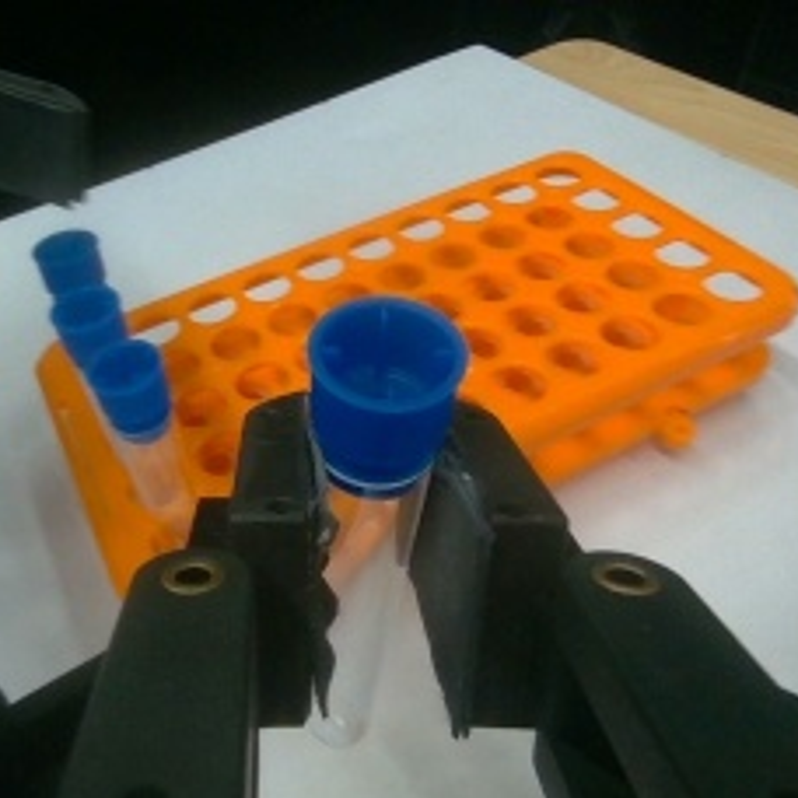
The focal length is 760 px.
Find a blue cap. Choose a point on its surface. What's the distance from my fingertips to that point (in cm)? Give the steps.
Where the fingertips would meet: at (349, 463), depth ≈ 11.2 cm
Blue cap: at (85, 313), depth ≈ 17.1 cm
Forward = object depth - fingertip depth = 17.1 - 11.2 = 5.9 cm
Right of the fingertips ≈ -5.5 cm
Down from the fingertips ≈ -3.0 cm
Straight-line distance = sqrt(forward^2 + right^2 + down^2) = sqrt(5.9^2 + (-5.5)^2 + (-3.0)^2) = 8.6 cm
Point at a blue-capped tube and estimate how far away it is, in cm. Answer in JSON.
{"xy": [390, 358], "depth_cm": 7.1}
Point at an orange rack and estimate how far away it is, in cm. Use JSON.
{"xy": [617, 309], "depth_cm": 25.4}
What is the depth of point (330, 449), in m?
0.073
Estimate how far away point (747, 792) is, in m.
0.045
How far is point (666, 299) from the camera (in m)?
0.257
